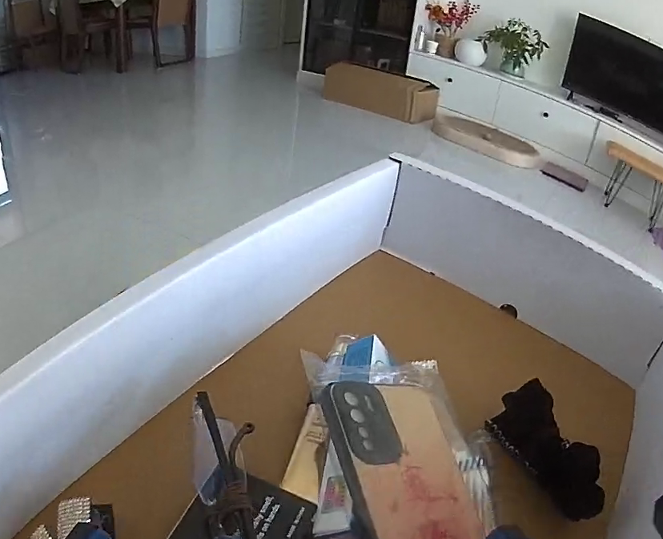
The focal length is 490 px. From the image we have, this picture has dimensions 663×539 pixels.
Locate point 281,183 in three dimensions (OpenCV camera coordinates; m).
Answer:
(-0.201, -0.365, 2.034)

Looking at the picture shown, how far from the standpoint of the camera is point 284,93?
323.9 centimetres

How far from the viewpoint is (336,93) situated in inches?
121.77

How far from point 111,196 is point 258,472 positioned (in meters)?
1.84

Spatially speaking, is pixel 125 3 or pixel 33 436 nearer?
pixel 33 436

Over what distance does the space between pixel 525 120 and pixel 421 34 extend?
87.3 centimetres

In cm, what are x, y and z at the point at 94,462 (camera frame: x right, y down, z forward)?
(-14.3, 11.0, 25.5)

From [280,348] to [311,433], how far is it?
0.299 ft

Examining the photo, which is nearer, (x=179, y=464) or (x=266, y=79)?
(x=179, y=464)

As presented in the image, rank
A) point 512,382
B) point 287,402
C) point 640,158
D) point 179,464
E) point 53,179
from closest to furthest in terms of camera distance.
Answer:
point 179,464 → point 287,402 → point 512,382 → point 53,179 → point 640,158

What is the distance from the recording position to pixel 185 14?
3.90m

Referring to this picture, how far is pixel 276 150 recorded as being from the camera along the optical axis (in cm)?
233.6

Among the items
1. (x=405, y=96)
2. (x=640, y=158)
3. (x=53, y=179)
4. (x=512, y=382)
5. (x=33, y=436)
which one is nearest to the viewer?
(x=33, y=436)

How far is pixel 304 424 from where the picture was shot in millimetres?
295

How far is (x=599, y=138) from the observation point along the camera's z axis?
2.47 meters

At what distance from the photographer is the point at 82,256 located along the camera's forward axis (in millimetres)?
1496

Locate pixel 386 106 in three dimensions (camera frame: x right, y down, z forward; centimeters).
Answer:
(34.1, -101.9, 292.4)

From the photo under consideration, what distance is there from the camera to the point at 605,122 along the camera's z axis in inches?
95.40

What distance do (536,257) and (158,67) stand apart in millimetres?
4235

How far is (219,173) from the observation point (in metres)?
2.07

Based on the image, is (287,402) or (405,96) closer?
(287,402)

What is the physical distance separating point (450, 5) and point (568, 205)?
152.8 cm

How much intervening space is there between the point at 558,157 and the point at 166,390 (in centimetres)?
288.7
